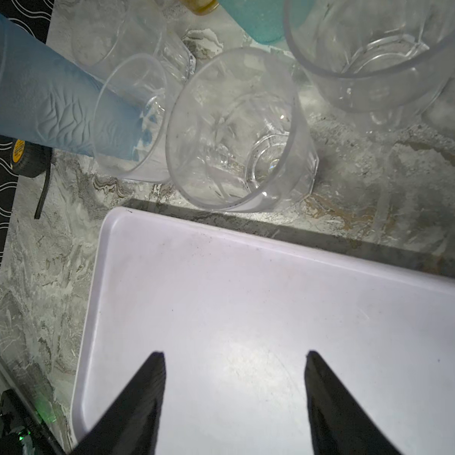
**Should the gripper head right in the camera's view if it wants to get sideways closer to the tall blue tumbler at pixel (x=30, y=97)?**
no

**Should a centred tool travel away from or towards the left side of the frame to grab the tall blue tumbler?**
towards

